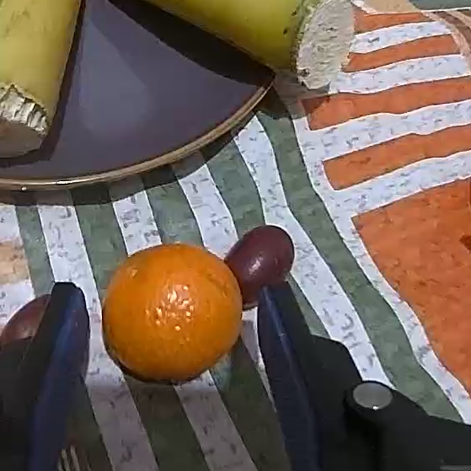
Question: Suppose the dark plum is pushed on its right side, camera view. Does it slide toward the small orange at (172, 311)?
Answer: yes

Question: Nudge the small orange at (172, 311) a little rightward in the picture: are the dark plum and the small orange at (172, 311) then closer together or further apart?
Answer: closer together

